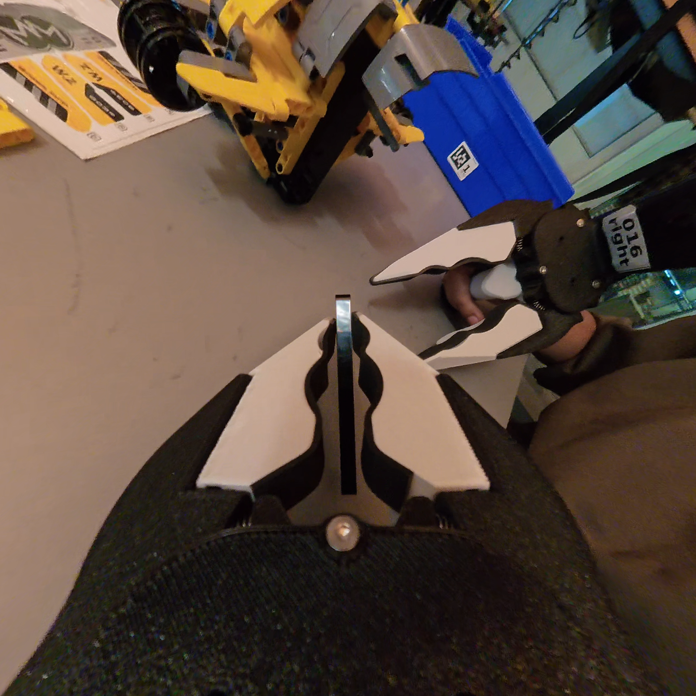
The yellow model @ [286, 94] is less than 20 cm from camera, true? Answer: Yes
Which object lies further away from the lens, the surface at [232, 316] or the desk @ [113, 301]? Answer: surface at [232, 316]
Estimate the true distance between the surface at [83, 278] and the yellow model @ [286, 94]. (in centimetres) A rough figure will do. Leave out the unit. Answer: 13
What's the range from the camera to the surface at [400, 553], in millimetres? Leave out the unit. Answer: 49
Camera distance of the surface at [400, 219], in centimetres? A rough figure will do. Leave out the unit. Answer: 32
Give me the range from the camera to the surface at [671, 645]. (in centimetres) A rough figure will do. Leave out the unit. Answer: 14
